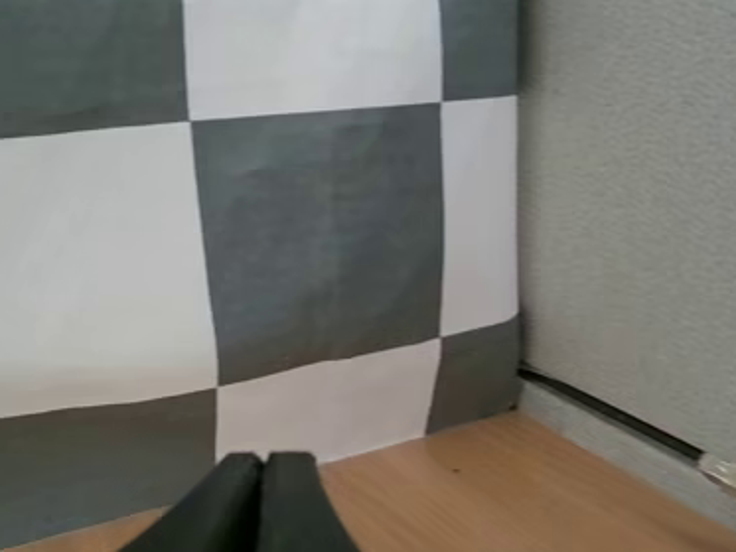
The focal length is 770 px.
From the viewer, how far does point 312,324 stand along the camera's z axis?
47.6 centimetres

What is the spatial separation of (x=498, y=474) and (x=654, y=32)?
0.967 feet

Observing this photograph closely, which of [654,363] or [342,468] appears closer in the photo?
[654,363]

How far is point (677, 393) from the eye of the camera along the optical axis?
1.565 ft

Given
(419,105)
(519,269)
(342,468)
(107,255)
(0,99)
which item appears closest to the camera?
(0,99)

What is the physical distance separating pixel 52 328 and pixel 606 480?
0.360 m

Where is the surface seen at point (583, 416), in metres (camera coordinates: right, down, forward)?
(0.154, 0.101, 0.552)

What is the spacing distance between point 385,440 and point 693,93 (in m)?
0.305

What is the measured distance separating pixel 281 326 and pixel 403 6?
205 mm

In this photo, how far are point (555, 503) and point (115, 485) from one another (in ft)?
0.893

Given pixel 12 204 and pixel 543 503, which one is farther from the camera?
pixel 543 503

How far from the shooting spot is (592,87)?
47.9 cm

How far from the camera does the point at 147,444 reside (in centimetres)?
45.7

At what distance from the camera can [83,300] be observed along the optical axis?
40.4cm

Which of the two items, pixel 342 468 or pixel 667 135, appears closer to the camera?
pixel 667 135

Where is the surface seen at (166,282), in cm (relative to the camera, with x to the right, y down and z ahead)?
(-11.2, 0.4, 42.5)

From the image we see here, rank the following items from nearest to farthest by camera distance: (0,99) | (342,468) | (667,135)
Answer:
(0,99)
(667,135)
(342,468)

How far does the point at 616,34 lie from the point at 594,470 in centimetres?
28.5

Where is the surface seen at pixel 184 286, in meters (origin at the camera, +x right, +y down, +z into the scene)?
(-0.104, 0.006, 0.431)

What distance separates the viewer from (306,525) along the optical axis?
0.088 m

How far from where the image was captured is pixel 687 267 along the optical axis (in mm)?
448

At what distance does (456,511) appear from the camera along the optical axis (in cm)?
47.6

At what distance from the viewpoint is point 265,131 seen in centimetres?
43.2
